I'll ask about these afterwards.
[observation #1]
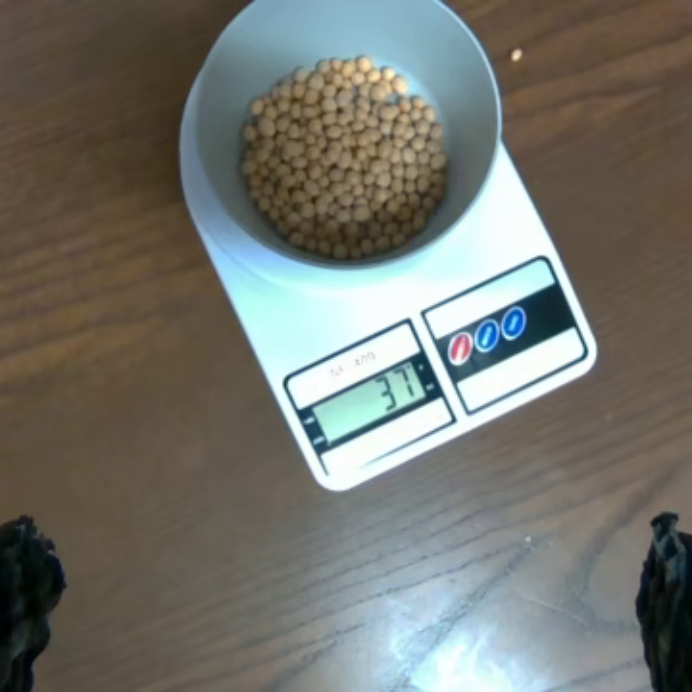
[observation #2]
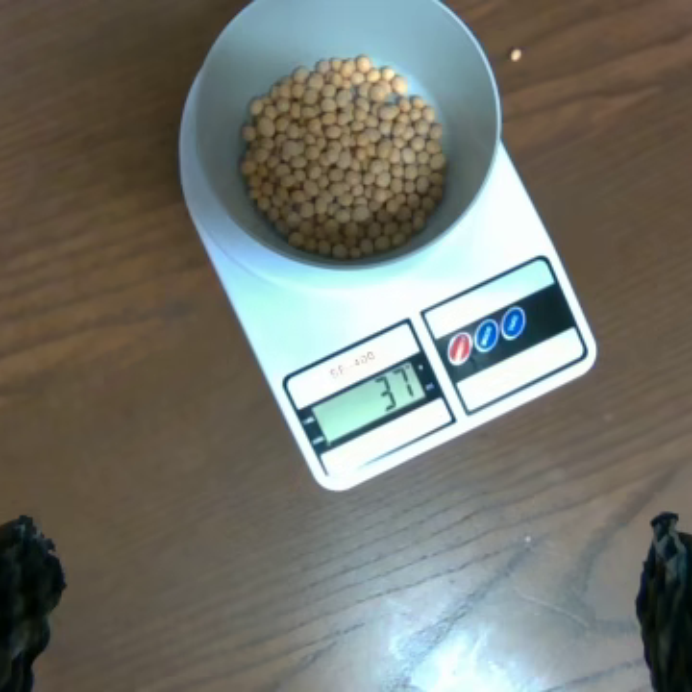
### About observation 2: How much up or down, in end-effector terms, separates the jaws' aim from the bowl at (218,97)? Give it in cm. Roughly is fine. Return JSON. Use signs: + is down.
{"down_cm": -5}

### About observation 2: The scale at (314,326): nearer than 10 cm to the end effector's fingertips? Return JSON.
{"value": false}

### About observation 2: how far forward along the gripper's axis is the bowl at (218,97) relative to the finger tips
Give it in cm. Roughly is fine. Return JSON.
{"value_cm": 20}

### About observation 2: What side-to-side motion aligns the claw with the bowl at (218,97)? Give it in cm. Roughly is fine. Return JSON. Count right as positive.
{"right_cm": -6}

